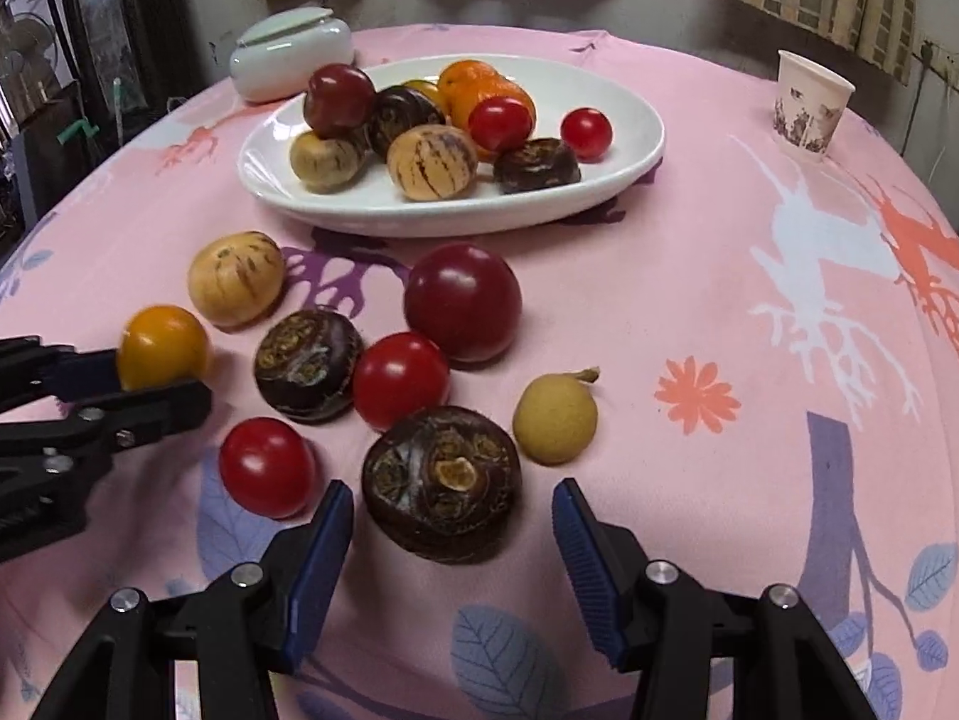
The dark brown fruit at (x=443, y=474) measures 4.1 cm across.
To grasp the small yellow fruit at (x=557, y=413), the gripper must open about 2.5 cm.
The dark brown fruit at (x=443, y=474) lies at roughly 11.1 cm from the camera.
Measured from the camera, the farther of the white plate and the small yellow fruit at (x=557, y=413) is the white plate.
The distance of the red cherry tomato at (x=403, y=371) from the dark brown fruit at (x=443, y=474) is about 3.4 cm.
